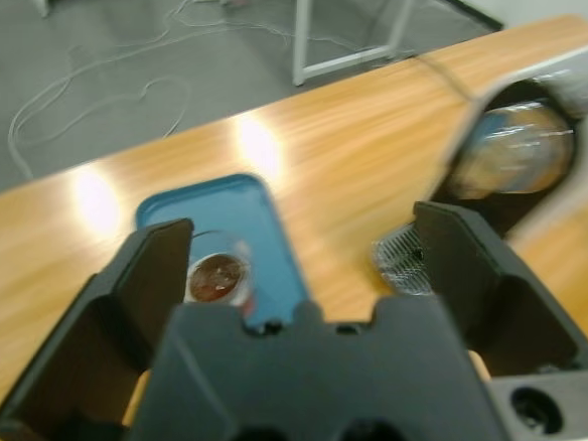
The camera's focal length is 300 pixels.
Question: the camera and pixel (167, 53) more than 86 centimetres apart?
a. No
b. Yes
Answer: b.

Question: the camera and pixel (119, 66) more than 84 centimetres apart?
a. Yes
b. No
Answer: a.

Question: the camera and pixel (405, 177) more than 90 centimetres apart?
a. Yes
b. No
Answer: b.

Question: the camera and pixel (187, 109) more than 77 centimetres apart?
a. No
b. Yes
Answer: b.

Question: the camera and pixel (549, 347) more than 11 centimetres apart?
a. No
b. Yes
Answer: a.

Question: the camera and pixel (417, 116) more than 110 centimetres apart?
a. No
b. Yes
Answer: a.

